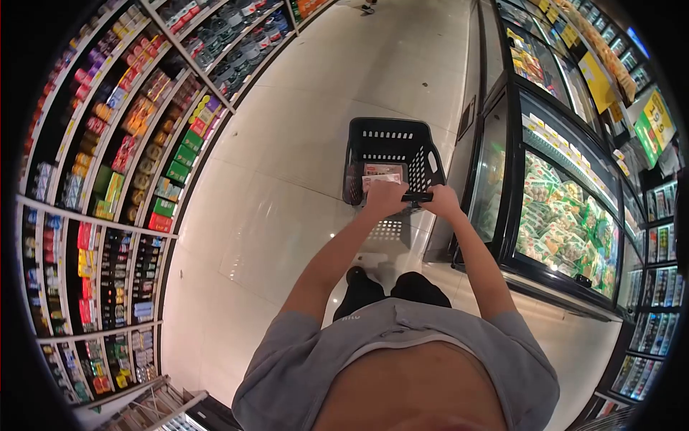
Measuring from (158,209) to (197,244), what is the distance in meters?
0.414

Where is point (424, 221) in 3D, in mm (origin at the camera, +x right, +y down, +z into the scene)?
(433, -22, 1306)

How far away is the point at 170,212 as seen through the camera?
122.7cm

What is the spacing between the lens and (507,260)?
509mm

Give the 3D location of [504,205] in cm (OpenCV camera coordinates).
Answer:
(44.6, -5.6, 54.0)

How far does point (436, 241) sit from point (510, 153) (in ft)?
2.592

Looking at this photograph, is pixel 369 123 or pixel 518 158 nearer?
pixel 518 158

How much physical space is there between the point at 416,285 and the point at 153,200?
1.719 metres

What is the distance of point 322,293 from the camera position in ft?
1.191

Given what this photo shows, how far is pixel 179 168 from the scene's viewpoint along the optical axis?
1.191 metres

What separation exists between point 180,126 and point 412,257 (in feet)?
5.754

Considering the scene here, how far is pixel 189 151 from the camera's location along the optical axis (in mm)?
1209

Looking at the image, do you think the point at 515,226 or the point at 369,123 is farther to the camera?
the point at 369,123

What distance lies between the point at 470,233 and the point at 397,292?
50.4 cm

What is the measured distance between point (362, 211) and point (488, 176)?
2.348ft

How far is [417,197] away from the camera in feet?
1.729

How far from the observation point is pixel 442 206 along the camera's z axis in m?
0.495

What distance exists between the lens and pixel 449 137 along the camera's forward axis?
4.437ft

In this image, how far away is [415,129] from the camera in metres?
0.971

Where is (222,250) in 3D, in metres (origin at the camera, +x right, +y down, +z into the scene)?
(-0.918, 0.177, 1.341)
